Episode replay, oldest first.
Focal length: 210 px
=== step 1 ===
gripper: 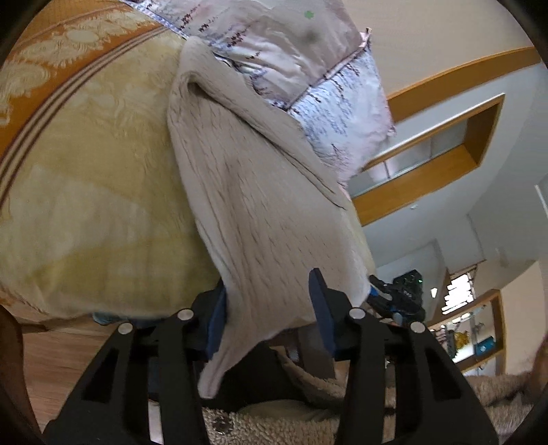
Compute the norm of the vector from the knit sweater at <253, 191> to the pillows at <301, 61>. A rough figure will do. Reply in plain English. About 39 cm.
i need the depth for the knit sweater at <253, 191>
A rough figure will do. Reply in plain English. It's 19 cm away.
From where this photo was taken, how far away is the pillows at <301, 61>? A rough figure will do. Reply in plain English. 37 cm.
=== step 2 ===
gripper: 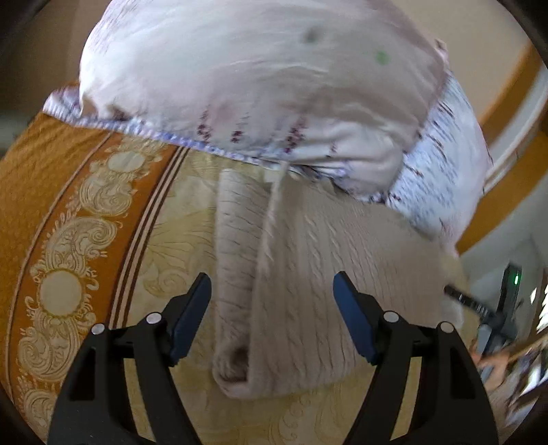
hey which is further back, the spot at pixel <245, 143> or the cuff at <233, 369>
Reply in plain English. The spot at pixel <245, 143> sits farther back.
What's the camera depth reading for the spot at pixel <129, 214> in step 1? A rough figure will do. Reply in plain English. It's 9 cm away.
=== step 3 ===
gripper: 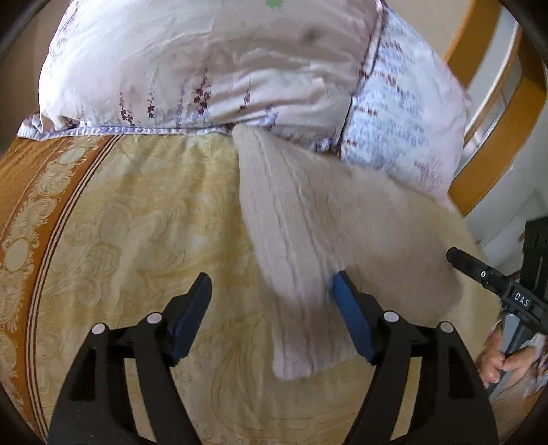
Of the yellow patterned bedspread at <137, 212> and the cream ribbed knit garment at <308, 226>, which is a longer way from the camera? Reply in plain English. the yellow patterned bedspread
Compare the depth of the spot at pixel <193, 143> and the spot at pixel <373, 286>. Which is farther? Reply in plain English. The spot at pixel <193, 143> is further.
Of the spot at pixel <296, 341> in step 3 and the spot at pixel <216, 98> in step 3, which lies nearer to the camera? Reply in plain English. The spot at pixel <296, 341> in step 3 is nearer the lens.
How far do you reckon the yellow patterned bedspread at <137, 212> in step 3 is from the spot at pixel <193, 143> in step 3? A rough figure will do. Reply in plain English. Somewhere around 13 cm.
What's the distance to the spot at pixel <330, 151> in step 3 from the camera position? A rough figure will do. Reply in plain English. Depth: 33 cm.
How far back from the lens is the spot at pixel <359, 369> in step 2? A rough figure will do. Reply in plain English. Somewhere near 15 cm.
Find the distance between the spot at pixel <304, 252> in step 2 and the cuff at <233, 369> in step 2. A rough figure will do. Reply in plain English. approx 13 cm
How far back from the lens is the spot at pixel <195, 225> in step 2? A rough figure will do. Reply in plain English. Roughly 18 cm.
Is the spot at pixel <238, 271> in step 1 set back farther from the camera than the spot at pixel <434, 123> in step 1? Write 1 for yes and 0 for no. 0
